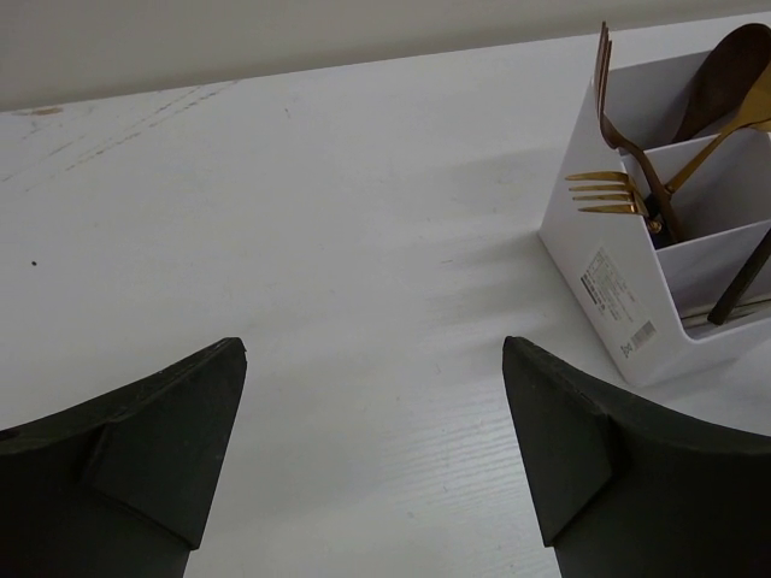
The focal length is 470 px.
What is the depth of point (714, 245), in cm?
26.2
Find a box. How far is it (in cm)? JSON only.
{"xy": [635, 288], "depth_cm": 27.1}
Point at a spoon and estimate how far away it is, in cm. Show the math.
Pixel: (724, 78)
Edges: (699, 69), (743, 99)
Span in pixels = √((743 - 699)² + (99 - 69)²) = 53 px
Real span ≈ 3.2 cm
Depth = focal length × real span / span in pixels = 470 × 3.2 / 53 = 28.4 cm
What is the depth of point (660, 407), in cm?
8.8
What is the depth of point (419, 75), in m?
0.484
